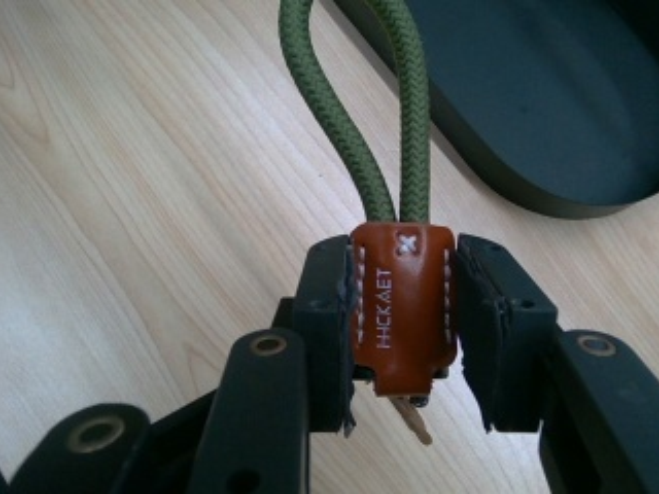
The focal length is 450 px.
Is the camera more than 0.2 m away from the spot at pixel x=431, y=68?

Yep.

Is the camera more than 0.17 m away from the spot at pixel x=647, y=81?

Yep.

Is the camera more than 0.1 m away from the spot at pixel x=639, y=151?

Yep.

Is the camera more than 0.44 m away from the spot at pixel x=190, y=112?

Nope.

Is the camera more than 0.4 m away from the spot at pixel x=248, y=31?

Nope.

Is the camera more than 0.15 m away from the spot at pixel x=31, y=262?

Yep.

